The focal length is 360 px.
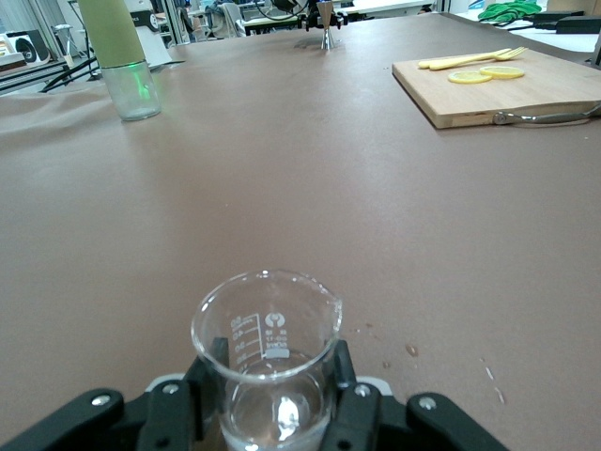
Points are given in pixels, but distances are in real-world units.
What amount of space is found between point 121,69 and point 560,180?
0.59 m

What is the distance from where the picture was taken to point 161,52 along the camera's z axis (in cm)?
106.0

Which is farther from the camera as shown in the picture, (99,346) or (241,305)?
(99,346)

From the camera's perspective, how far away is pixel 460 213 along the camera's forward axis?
0.26 metres

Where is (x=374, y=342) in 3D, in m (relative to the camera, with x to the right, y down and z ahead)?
(0.034, 0.056, 0.176)

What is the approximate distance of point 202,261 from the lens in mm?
247

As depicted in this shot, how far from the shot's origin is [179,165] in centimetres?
40.3

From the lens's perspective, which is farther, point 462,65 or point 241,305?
point 462,65

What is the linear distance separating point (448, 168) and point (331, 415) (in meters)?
0.26

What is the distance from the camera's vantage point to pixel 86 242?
0.29 metres

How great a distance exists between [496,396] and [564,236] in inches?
5.22

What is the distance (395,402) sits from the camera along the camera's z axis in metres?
0.12

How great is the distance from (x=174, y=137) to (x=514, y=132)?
0.41m

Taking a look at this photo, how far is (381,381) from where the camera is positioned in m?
0.16

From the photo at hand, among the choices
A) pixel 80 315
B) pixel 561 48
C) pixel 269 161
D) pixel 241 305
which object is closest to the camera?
pixel 241 305

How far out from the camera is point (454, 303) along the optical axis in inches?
7.50

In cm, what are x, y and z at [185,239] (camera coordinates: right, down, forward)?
(-8.8, 0.9, 27.3)
